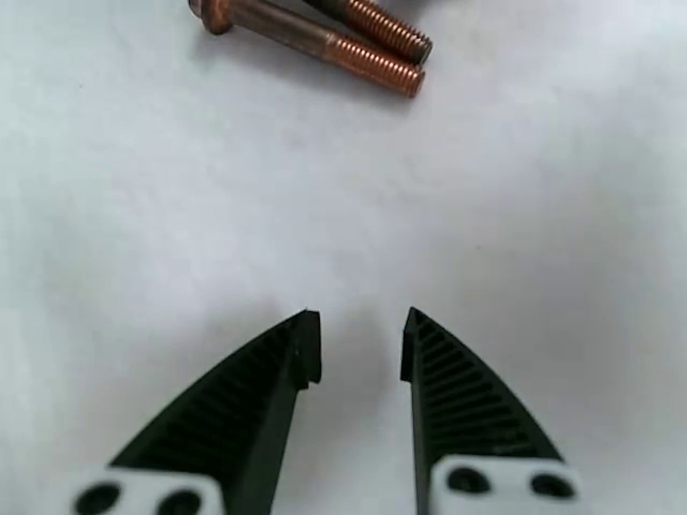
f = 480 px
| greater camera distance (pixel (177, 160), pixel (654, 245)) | pixel (177, 160) |
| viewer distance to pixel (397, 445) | 134 mm |
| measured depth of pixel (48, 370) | 153 mm |
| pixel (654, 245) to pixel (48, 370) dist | 181 mm |
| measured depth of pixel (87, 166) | 160 mm |
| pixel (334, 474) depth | 135 mm |
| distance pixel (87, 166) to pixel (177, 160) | 32 mm |
